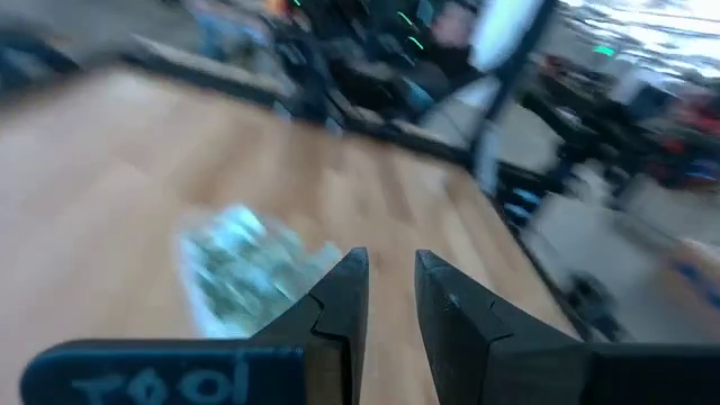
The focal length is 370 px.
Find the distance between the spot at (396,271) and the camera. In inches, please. Around 17 inches.
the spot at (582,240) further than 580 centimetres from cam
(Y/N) N.
